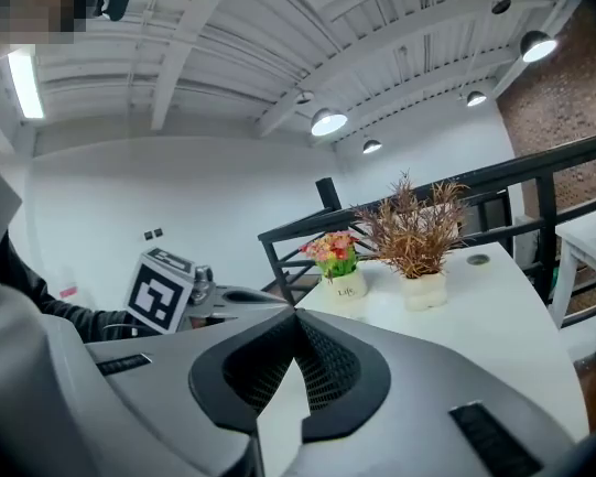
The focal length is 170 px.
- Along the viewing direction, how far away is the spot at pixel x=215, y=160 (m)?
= 2.677
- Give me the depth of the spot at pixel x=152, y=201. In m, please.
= 2.016
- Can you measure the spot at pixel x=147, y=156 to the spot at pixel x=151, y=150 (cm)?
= 14.1
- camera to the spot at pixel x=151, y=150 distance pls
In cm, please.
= 196.3
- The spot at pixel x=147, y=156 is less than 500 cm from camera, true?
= yes
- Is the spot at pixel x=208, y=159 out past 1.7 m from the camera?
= yes
